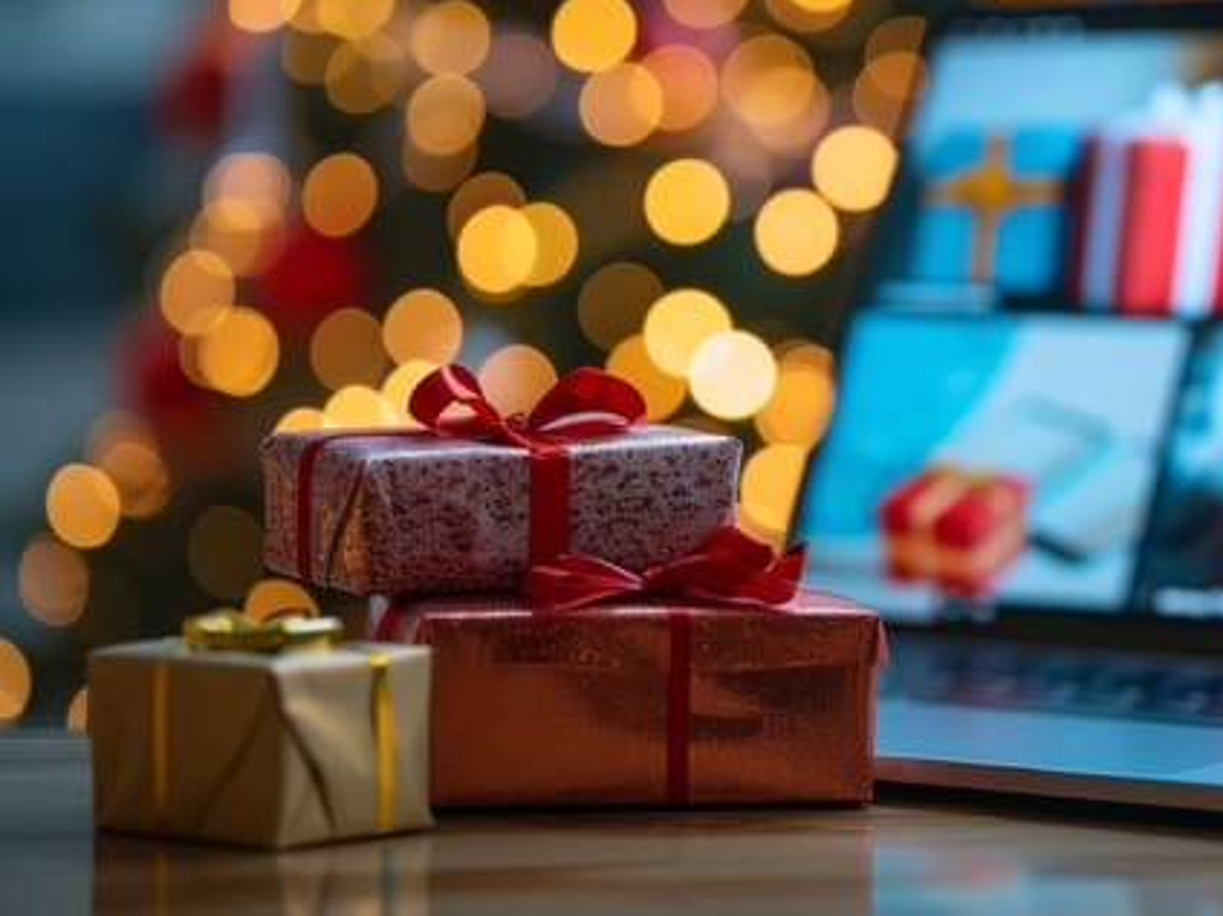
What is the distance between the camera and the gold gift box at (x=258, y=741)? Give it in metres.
1.24 m
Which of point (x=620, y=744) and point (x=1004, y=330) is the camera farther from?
point (x=1004, y=330)
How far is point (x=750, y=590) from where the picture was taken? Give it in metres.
1.34 m
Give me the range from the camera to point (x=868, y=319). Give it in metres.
1.80 m
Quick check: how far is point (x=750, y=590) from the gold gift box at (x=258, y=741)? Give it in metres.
0.17 m
